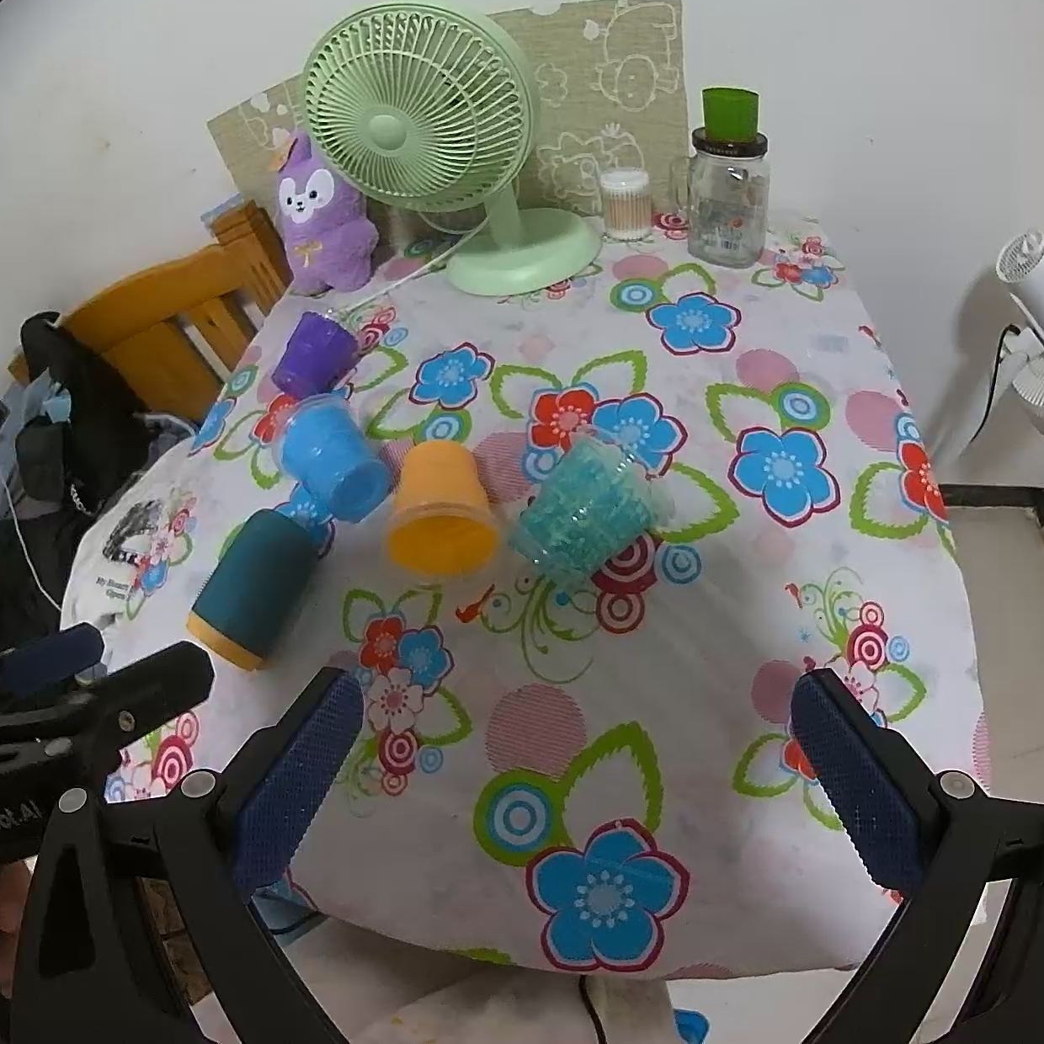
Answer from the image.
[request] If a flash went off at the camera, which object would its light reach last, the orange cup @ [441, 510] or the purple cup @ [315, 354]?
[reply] The purple cup
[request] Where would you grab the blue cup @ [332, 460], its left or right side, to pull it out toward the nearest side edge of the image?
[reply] Left
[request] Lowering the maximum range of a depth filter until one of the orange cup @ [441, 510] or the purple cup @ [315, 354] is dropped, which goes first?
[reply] The purple cup
